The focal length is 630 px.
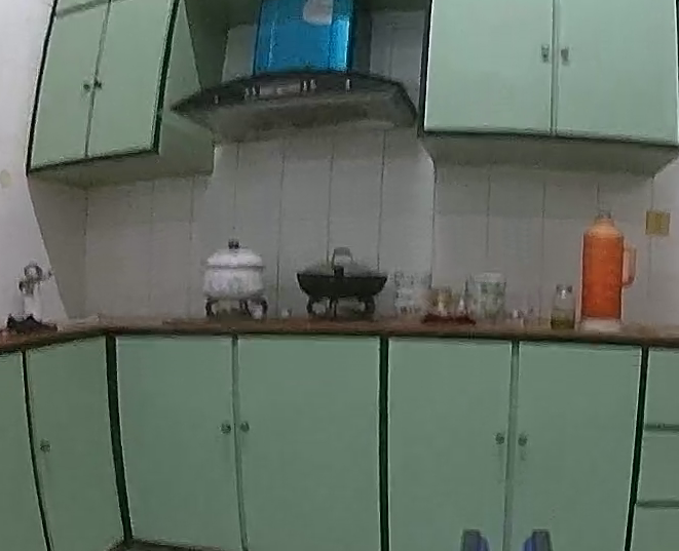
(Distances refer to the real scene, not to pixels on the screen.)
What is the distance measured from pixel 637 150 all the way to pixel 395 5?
108.9 cm

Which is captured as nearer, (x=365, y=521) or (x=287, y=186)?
(x=365, y=521)

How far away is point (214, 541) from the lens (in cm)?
191.2

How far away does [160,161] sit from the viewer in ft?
7.392

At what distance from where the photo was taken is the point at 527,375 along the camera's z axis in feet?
5.406

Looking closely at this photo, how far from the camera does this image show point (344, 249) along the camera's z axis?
213.2cm

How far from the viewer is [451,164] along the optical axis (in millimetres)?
2237

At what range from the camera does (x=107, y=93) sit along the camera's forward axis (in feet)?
7.064

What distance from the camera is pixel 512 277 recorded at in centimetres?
219.2

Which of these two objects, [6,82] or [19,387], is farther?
[6,82]

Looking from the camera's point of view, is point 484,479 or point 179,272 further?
point 179,272

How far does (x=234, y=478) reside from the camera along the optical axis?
188.7 cm

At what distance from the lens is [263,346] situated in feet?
6.099

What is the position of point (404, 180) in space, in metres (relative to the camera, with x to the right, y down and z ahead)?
(0.227, -0.351, 2.307)

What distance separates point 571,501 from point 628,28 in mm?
1440

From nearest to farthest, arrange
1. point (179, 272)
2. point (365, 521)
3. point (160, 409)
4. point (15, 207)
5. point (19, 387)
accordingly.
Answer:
1. point (19, 387)
2. point (365, 521)
3. point (160, 409)
4. point (15, 207)
5. point (179, 272)

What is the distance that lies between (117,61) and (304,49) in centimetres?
69.4

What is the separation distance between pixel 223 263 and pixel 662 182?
156.5cm

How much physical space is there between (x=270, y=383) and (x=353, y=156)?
94.5 centimetres

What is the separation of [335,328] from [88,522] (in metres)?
1.001

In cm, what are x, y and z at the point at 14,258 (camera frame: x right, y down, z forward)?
(-125.6, -12.2, 220.3)

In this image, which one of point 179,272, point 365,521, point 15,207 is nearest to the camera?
point 365,521

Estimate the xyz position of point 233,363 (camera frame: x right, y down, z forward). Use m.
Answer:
(-0.323, 0.254, 1.885)
